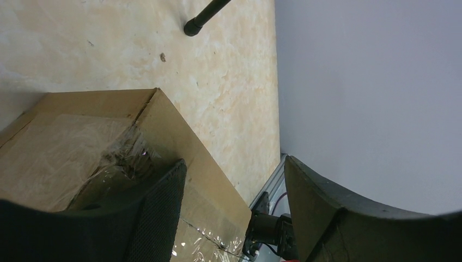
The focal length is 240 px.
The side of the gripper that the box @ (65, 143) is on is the left.
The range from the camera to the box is 0.121 metres.
